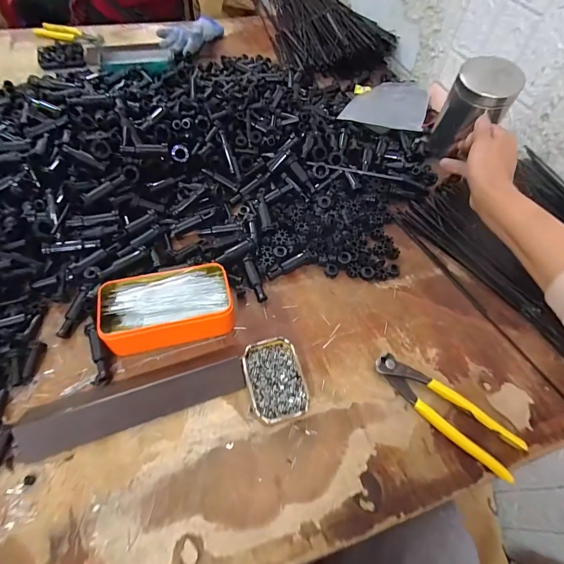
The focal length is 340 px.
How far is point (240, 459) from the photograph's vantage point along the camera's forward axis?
0.346 meters

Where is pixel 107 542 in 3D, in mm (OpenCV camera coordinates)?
(-152, 227, 300)

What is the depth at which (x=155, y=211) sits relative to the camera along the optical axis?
1.558 feet

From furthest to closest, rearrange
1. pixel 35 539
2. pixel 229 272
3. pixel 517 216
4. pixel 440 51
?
pixel 440 51 > pixel 229 272 > pixel 517 216 > pixel 35 539

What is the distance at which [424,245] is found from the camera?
1.686ft

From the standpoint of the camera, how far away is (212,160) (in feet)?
1.761

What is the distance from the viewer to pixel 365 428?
36.8 centimetres

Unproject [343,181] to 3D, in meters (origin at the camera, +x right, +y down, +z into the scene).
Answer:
(0.096, -0.156, 0.533)

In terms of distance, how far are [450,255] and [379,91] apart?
1.419 feet

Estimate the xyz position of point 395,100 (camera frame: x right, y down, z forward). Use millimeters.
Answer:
(225, -358, 677)

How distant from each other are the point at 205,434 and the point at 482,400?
0.308 m

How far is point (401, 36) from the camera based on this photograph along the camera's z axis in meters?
0.764

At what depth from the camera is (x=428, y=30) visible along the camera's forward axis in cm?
69.1

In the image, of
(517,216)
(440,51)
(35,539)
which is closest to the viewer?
(35,539)

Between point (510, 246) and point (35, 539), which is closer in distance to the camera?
point (35, 539)

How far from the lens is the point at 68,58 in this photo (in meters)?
0.732

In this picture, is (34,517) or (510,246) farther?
(510,246)

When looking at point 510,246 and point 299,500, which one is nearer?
point 299,500

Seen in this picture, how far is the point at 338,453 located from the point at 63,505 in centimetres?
26.2

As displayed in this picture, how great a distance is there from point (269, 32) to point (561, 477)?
1.200m

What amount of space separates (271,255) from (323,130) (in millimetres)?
269

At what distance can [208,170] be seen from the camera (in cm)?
54.2

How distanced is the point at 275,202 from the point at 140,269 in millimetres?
221
